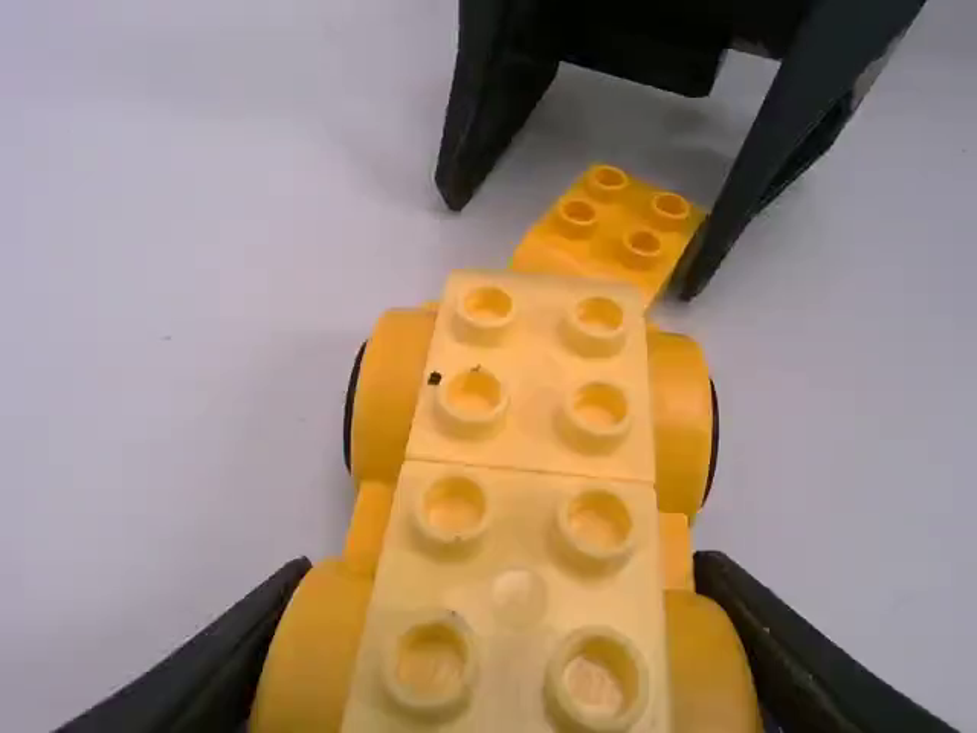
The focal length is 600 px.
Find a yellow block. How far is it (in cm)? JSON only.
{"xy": [615, 228], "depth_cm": 13.9}
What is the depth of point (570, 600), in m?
0.063
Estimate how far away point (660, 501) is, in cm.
8.7
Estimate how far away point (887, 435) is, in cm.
13.7
